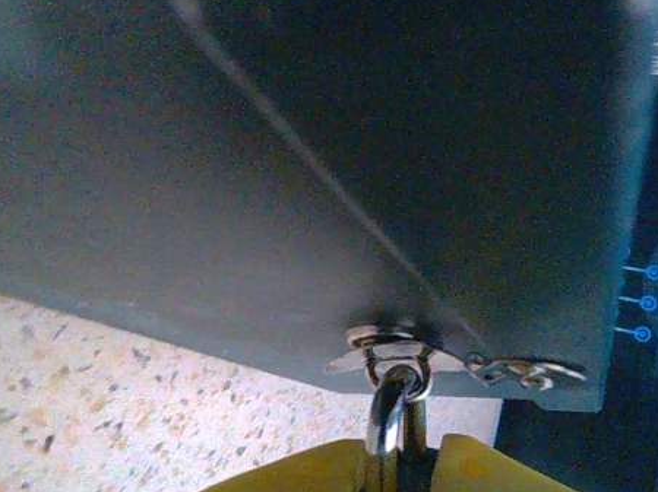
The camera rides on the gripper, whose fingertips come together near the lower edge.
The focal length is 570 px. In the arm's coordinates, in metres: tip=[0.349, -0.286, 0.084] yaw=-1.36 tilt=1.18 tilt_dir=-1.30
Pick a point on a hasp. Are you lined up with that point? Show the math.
Hasp: pixel (392, 345)
Going straight down, the gripper lands at: (79, 371)
Offset right in the image ≈ 0.005 m
Offset up in the image ≈ 0.020 m
Image right, in the arm's axes = (cos(yaw), sin(yaw)) = (cos(-1.36), sin(-1.36)) = (0.209, -0.978)
Image up, in the arm's axes = (-sin(yaw), cos(yaw)) = (0.978, 0.209)
Move = offset right · image right + offset up · image up = 0.005 · (0.209, -0.978) + 0.020 · (0.978, 0.209) = (0.021, -0.001) m
Target = tip + move = (0.349, -0.286) + (0.021, -0.001) = (0.370, -0.287) m
Distance to move = √(0.021² + (-0.001)²) = 0.021 m
Lined up (within 0.02 m)? 0.021 ≥ 0.02, so no
